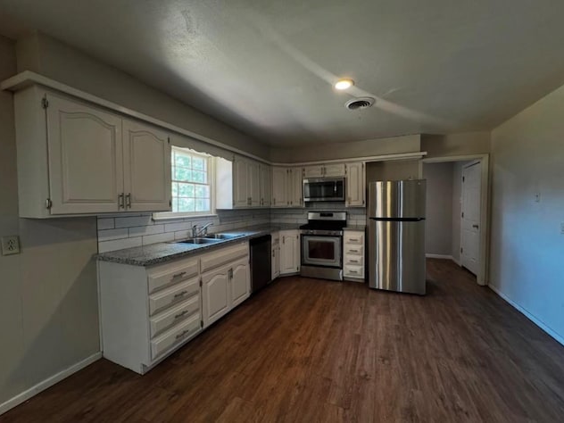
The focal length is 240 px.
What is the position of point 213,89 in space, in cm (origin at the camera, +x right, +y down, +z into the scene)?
(-66, -118, 236)

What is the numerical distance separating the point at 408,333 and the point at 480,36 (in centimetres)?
259

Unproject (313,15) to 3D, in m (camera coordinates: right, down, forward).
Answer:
(0.19, -1.15, 1.43)

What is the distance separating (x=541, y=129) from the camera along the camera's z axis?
2.67 metres

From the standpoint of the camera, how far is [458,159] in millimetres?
3995

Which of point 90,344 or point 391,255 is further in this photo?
point 391,255

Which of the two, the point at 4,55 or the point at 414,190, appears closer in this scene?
the point at 4,55

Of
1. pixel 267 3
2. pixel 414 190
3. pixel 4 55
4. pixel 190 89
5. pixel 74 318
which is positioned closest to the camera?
pixel 267 3

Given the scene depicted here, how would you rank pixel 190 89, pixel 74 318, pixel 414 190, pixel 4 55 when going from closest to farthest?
pixel 4 55, pixel 74 318, pixel 190 89, pixel 414 190

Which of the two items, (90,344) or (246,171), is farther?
(246,171)

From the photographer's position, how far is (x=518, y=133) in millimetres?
3085

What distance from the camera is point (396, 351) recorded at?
7.35 ft

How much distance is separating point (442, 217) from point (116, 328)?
6.30 metres

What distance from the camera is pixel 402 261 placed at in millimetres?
3606

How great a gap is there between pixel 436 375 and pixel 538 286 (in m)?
1.86

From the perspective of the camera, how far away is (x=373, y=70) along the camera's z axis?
6.64 ft

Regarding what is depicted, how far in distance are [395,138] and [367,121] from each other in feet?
3.43

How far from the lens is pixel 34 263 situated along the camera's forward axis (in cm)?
172

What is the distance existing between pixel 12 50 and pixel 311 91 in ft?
7.34

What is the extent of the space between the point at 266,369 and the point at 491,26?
2.88 meters

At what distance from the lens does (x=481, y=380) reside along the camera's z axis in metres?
1.86

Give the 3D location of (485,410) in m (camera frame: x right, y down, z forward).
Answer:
(1.33, 1.29, 1.59)

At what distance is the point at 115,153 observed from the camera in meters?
1.93
